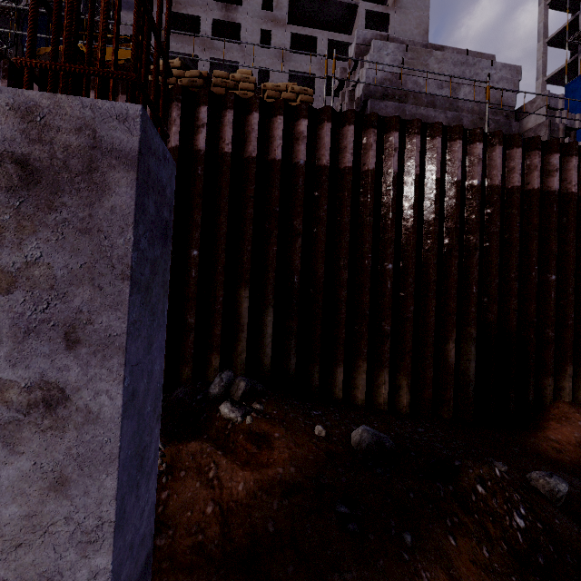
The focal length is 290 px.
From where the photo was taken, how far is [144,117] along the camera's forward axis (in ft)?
4.42

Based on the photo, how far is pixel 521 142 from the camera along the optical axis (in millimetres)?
6660

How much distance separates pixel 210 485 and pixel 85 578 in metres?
2.05

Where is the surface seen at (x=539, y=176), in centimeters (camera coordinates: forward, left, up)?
(671, -575, 263)

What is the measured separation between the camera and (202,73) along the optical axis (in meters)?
6.99

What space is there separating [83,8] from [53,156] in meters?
41.9

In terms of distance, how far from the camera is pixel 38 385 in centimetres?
124

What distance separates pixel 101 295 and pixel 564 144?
32.7 feet

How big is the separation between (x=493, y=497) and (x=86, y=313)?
4.50m

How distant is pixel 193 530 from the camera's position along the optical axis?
2.80 metres

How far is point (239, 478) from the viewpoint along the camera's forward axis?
10.2 feet

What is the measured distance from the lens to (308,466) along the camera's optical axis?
3.30 meters

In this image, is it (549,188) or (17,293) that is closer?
(17,293)

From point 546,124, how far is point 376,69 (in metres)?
4.64

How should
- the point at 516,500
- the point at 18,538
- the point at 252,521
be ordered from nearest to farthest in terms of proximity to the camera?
the point at 18,538 → the point at 252,521 → the point at 516,500

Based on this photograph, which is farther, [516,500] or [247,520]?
[516,500]

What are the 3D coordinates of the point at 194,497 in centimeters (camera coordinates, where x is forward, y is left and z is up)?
(305, 101, -217)

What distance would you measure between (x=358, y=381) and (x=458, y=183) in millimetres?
4863

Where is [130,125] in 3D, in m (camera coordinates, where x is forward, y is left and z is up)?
(1.31, 0.72, 0.74)

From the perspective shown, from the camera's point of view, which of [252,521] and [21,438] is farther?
[252,521]

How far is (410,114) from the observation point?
7004mm

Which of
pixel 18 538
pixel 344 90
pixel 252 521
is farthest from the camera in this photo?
pixel 344 90

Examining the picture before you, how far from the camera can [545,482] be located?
155 inches
